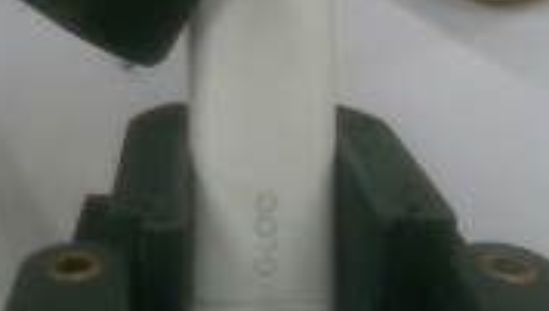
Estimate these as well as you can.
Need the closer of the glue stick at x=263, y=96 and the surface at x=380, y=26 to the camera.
The glue stick at x=263, y=96.
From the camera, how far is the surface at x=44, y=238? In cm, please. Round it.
19 centimetres.
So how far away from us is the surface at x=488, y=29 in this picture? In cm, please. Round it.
30 centimetres.
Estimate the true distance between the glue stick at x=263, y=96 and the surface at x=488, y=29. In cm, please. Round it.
24 centimetres.
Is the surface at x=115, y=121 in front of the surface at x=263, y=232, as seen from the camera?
No.
